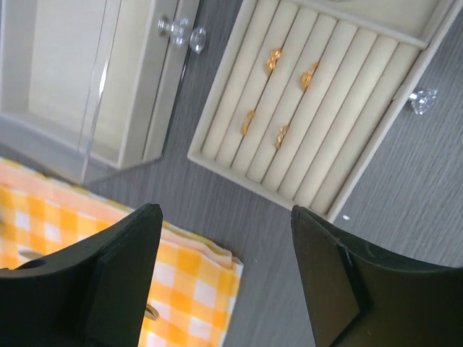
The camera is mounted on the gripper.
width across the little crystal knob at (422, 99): 16 millimetres
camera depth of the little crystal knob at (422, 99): 196 millimetres
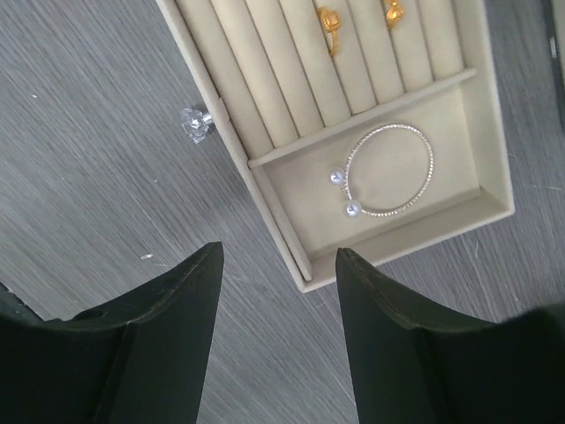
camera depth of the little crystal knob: 192 millimetres
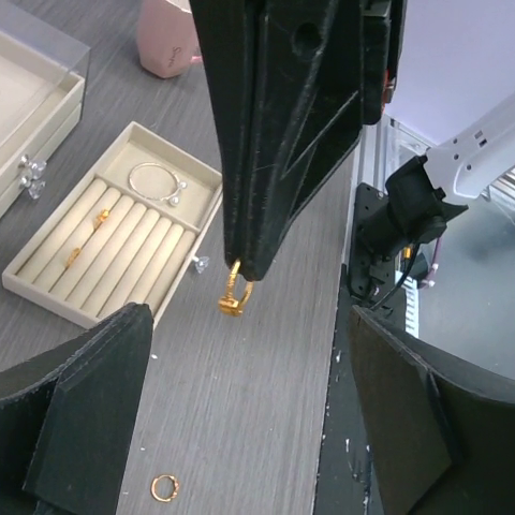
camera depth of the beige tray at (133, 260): 415 millimetres
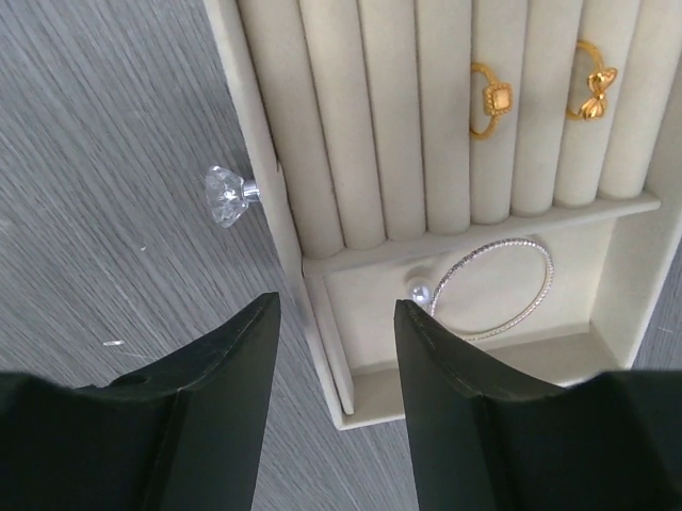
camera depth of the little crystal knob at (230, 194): 143 millimetres
